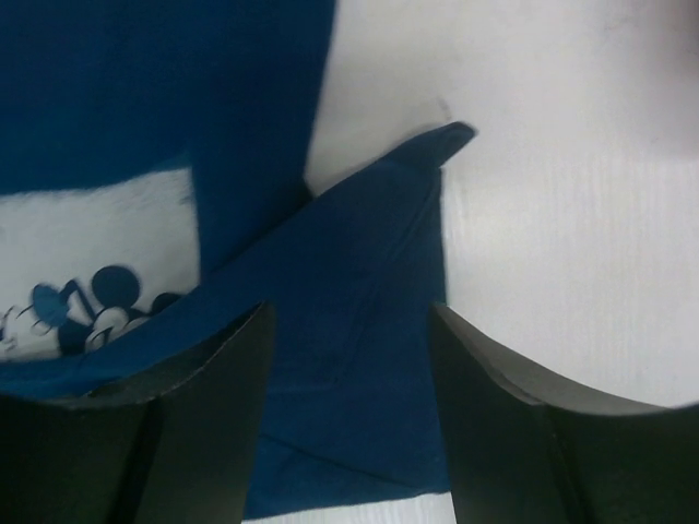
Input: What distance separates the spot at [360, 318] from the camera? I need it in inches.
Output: Approximately 8.8 inches
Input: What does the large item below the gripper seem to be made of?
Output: Fabric
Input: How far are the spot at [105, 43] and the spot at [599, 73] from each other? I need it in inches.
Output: Approximately 9.4 inches
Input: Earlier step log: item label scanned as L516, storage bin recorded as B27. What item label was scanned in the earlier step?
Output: The item label scanned was L516.
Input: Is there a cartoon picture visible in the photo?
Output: Yes, on the left.
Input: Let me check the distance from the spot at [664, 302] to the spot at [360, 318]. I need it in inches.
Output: Approximately 6.6 inches
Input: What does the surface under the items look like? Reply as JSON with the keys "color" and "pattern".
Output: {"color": "white", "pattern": "plain"}
